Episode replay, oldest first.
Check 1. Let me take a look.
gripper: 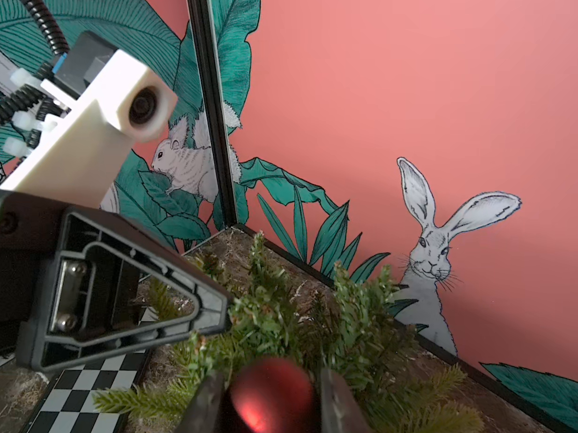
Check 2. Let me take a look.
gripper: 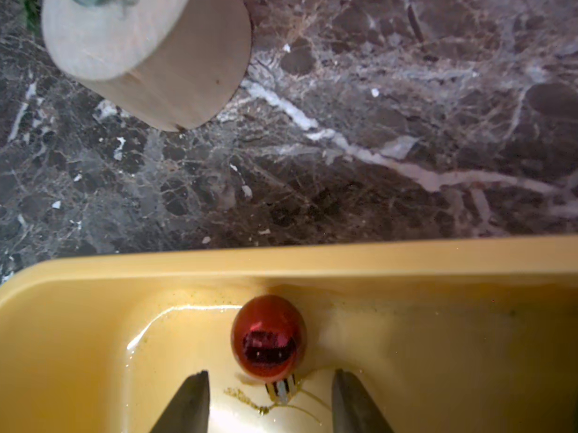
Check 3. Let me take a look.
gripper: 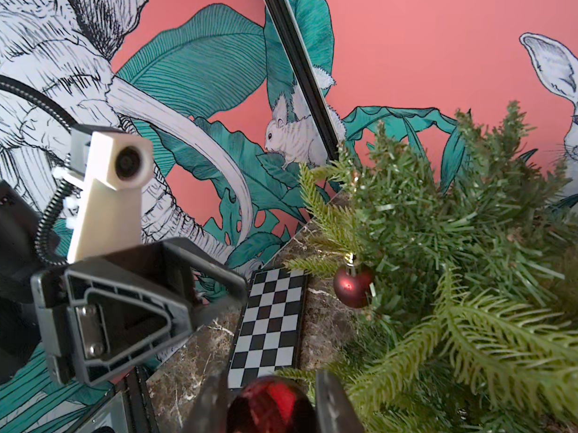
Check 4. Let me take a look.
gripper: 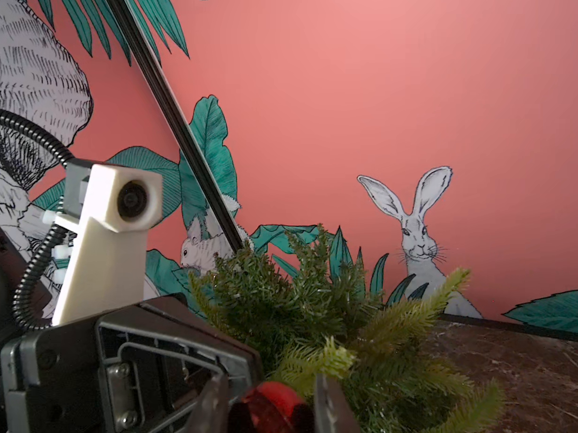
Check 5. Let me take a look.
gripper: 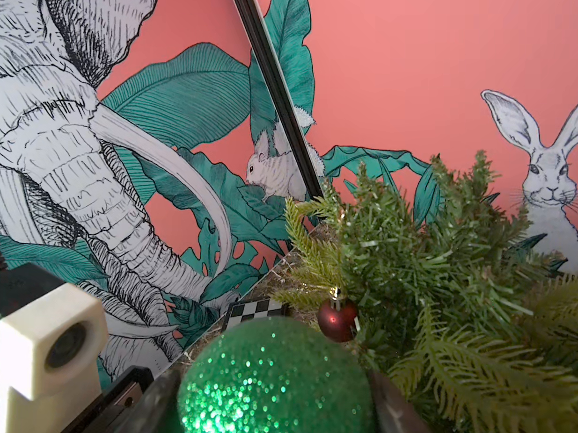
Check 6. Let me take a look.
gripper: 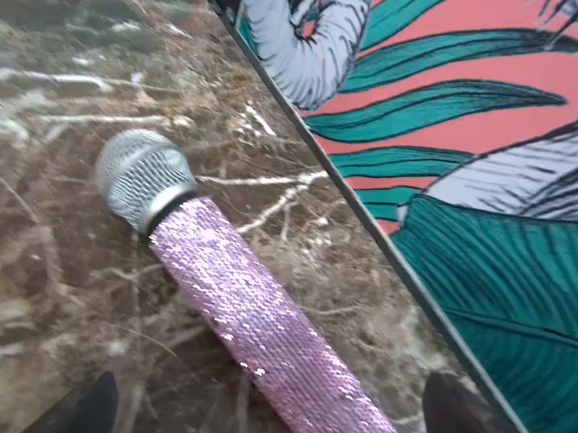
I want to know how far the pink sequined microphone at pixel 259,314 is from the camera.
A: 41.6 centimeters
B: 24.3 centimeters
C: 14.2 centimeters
C
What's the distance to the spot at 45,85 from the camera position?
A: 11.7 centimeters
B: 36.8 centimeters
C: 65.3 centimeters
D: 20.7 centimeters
D
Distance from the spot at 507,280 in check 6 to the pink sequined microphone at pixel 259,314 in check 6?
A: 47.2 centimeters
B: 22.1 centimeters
B
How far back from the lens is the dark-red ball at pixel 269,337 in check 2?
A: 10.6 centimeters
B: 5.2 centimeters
A
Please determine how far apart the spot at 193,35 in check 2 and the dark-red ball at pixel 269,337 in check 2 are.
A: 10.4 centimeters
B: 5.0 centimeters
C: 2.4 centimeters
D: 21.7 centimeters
A
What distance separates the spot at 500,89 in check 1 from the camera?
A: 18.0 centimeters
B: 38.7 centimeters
B
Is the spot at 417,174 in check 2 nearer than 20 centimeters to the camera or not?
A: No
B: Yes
B
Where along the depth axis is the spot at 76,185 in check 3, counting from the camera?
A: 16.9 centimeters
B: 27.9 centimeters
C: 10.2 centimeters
A
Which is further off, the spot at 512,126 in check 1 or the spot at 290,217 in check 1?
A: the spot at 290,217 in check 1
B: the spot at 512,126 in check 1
A
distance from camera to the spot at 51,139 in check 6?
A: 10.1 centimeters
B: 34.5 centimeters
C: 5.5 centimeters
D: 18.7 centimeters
D
